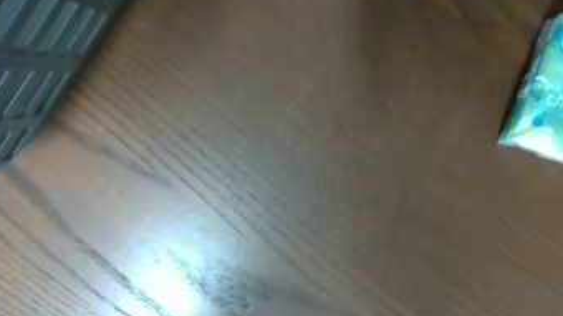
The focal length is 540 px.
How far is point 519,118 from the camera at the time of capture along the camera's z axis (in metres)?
0.293

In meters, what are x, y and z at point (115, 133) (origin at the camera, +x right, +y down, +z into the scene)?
(-0.102, -0.015, 0.330)

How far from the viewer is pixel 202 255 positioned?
0.333m

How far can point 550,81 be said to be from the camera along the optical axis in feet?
0.944

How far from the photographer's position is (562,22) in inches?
11.31

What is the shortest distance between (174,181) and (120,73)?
0.073 meters

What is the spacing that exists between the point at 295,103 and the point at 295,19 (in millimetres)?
49

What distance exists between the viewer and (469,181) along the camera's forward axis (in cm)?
32.1

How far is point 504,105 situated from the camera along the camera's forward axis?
31.7cm

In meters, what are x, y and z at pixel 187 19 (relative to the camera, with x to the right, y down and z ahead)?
(-0.056, -0.083, 0.323)

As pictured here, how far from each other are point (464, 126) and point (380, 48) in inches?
2.67

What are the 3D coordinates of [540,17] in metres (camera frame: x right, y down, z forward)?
(0.149, -0.081, 0.312)

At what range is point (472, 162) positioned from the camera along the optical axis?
32.0cm

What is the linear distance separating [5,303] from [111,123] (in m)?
0.138

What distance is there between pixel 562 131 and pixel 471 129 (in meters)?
0.050

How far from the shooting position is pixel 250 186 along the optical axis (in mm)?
328

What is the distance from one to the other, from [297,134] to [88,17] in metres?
0.132

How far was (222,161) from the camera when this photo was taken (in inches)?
12.91
